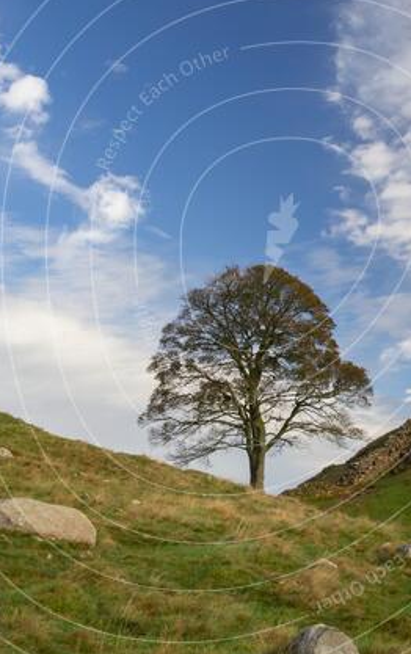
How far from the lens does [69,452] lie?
29.5m

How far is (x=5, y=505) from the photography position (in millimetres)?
16043

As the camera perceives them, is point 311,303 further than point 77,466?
Yes

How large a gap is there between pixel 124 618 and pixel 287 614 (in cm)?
326

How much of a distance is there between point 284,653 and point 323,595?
472 centimetres

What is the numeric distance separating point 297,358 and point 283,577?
2328 cm

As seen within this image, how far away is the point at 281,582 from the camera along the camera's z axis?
15317mm

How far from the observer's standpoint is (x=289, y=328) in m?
38.2

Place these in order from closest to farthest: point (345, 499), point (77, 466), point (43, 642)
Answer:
point (43, 642)
point (77, 466)
point (345, 499)

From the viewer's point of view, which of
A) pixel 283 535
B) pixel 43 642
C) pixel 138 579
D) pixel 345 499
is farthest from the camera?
pixel 345 499

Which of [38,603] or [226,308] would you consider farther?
[226,308]

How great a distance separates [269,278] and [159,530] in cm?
2117

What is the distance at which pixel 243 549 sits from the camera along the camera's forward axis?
1782 centimetres

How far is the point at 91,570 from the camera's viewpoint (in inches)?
569

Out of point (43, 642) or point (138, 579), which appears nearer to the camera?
point (43, 642)

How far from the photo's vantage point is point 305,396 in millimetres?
38829

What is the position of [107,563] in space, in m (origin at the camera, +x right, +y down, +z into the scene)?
(-1.94, 4.81, 15.29)

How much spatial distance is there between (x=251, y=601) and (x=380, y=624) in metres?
2.43

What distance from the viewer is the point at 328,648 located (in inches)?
390

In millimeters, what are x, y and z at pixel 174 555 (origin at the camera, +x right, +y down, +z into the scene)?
(-632, 5138, 16700)

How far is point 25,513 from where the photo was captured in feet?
52.1

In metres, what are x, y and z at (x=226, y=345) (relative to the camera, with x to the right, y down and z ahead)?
(1.21, 1.01, 38.63)

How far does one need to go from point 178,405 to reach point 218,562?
2315cm
